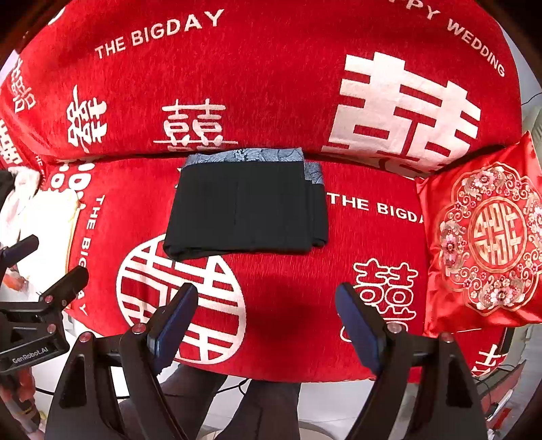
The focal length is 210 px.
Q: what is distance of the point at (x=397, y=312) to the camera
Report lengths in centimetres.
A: Estimated at 33.7 centimetres.
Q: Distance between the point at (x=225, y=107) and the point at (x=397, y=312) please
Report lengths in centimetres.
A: The distance is about 53.4 centimetres.
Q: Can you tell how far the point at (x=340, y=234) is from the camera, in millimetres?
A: Roughly 389 millimetres.
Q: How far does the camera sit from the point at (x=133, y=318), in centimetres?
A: Roughly 37.0 centimetres.
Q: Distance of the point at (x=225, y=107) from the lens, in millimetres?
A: Approximately 353 millimetres.
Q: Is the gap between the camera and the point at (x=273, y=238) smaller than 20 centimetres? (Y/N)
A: N
